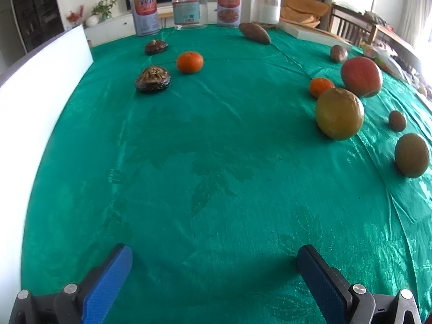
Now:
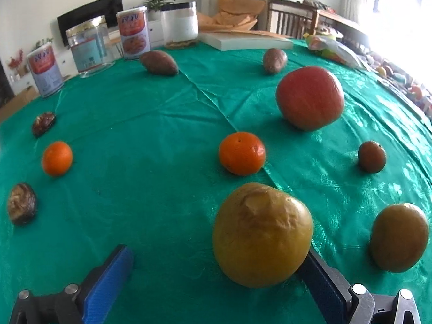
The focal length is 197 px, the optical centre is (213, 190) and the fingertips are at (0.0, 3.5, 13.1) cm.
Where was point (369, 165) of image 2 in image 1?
[395, 126]
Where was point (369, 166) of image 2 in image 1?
[395, 127]
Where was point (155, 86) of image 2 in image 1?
[254, 47]
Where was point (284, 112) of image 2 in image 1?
[345, 81]
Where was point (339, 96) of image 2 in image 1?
[379, 78]
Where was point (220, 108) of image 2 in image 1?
[304, 69]
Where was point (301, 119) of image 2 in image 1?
[355, 86]
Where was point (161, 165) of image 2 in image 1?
[273, 84]
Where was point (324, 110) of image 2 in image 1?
[369, 82]
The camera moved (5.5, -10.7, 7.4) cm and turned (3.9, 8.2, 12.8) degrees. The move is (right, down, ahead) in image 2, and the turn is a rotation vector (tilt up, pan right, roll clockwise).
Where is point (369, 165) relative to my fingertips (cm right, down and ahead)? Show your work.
Same point in image 1: (395, 126)
Lens distortion: too large to triangulate
Depth by eye: about 14.2 cm
Right of the camera: about 14.7 cm
Down from the camera: about -2.3 cm
From the fingertips = (right, down, depth) - fingertips = (14.7, -2.3, 14.2) - (0.0, 3.5, 13.1) = (14.7, -5.8, 1.1) cm
Is that point where the fingertips would close? no
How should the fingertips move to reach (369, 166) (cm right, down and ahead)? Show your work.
Same point in image 1: (395, 127)
Lens distortion: too large to triangulate
Depth by eye: about 14.2 cm
Right of the camera: about 14.7 cm
Down from the camera: about -2.2 cm
From the fingertips = (right, down, depth) - fingertips = (14.7, -2.2, 14.2) - (0.0, 3.5, 13.1) = (14.7, -5.7, 1.1) cm
Is that point where the fingertips would close? no
